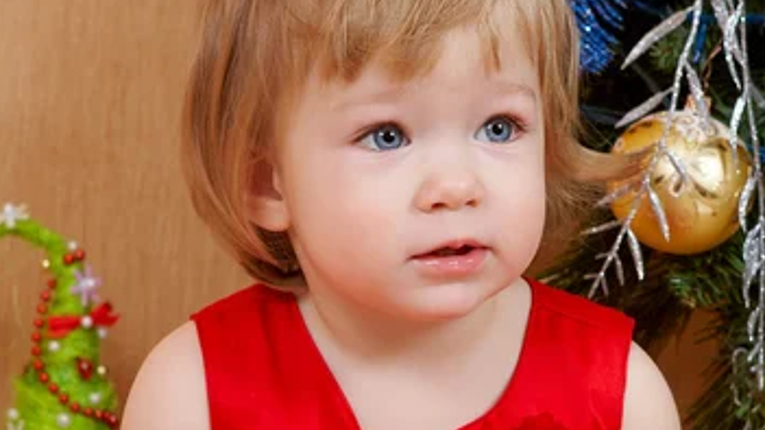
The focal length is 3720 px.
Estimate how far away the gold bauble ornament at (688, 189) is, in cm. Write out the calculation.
Edges: (688, 106), (687, 256)
True size ≈ 6.7 cm
Size in pixels = √((688 - 687)² + (256 - 106)²) = 150 px
Distance = focal length × true size / size in pixels = 3720 × 6.7 / 150 = 166.2 cm
